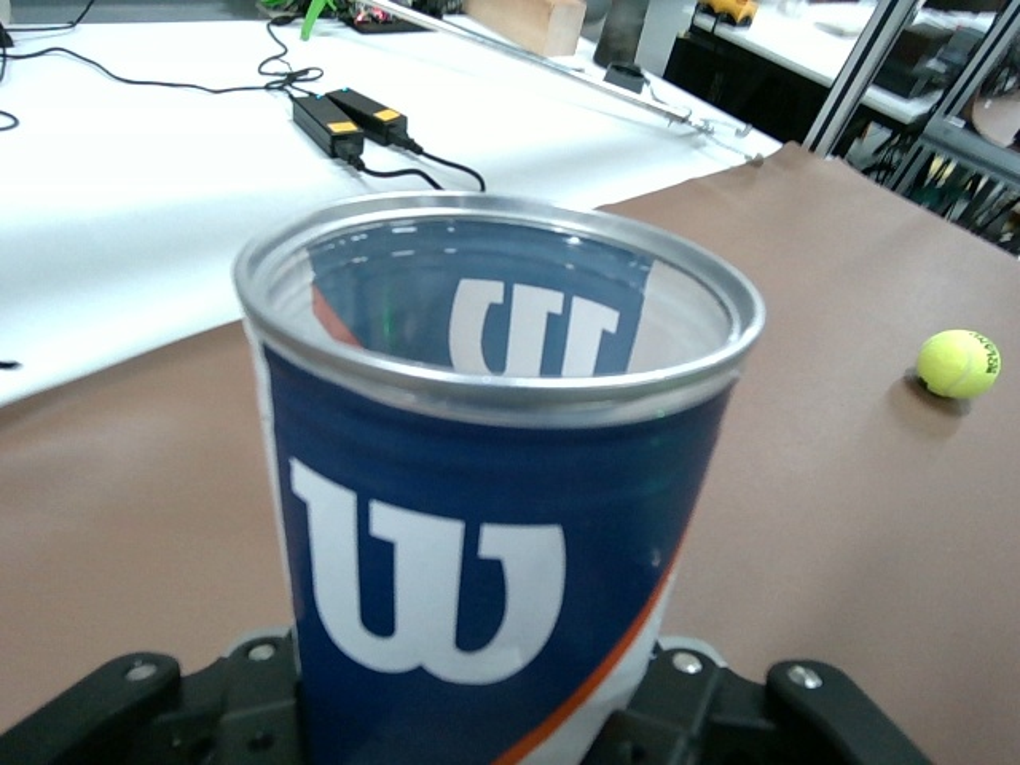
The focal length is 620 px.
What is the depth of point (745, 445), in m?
0.501
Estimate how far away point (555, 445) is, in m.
0.077
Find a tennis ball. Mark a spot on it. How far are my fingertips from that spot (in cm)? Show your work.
Where the fingertips would meet: pixel (476, 622), depth ≈ 16.4 cm
Tennis ball: pixel (958, 359), depth ≈ 56.5 cm
Ahead = object depth - fingertip depth = 56.5 - 16.4 = 40.1 cm
Right of the fingertips ≈ 42.0 cm
Down from the fingertips ≈ -9.0 cm
Straight-line distance = √(ahead² + right² + down²) = √(40.1² + 42.0² + (-9.0)²) = 58.8 cm
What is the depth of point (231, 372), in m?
0.448
